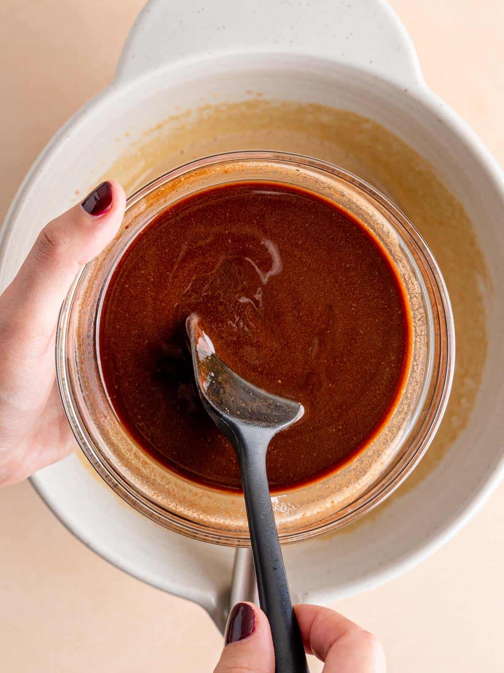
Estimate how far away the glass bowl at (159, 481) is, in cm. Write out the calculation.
Edge pixels: (55, 349), (454, 349)
True size: about 17.3 cm
Apparent size = 454 - 55 = 399 px
Focal length: about 680 px
Depth = focal length * true size / apparent size = 680 * 17.3 / 399 = 29.5 cm
